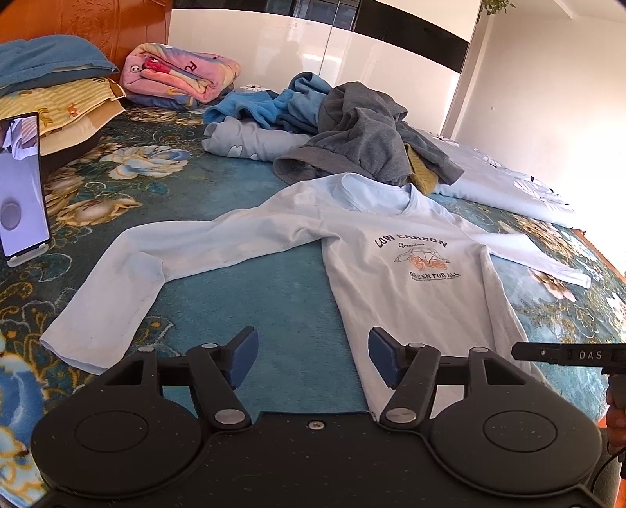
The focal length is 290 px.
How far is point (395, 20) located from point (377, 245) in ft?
6.29

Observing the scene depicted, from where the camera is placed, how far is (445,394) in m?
0.21

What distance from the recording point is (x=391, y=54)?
5.132ft

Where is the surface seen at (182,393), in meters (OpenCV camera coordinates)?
(-0.089, 0.088, 0.165)

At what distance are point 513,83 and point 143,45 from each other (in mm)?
3353

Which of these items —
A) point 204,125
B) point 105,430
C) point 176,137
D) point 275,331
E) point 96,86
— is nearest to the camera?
point 105,430

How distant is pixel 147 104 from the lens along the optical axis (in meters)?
0.81

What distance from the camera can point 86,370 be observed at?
151 millimetres

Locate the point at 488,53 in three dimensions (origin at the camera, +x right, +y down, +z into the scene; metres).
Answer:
(2.106, -2.551, 2.446)

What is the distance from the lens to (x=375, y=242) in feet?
1.31

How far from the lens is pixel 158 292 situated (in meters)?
0.23

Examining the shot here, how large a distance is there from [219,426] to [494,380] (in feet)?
0.28

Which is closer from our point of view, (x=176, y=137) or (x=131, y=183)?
(x=131, y=183)

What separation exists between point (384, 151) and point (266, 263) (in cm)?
31.3

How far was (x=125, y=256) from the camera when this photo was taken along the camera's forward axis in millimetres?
236

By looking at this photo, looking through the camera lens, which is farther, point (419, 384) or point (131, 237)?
point (131, 237)

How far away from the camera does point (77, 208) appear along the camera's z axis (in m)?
0.31

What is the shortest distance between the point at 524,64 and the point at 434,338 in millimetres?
3456

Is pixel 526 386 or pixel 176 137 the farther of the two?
pixel 176 137

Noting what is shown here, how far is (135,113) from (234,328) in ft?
3.00

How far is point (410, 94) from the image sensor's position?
1764 millimetres

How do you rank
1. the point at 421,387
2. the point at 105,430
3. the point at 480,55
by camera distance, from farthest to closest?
the point at 480,55 > the point at 421,387 > the point at 105,430

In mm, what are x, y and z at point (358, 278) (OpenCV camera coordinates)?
(44, 19, 313)
